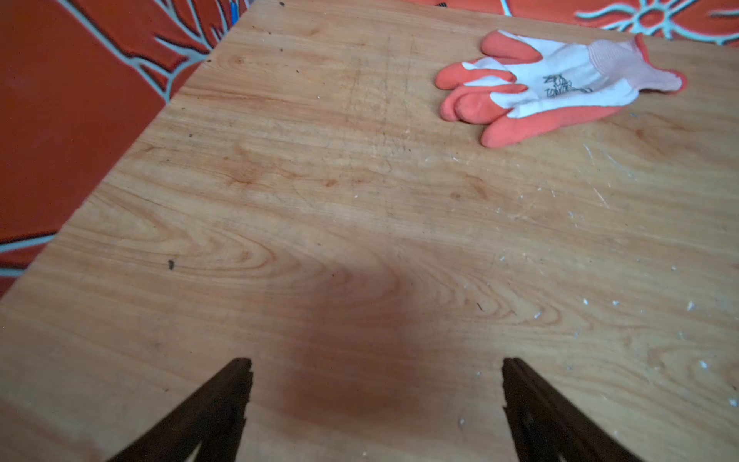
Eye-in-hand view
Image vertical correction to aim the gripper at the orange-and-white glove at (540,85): up
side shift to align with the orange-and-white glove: 15.1 cm right
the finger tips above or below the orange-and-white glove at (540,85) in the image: below
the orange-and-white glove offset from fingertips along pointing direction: 19.9 cm
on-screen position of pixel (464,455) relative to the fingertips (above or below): below
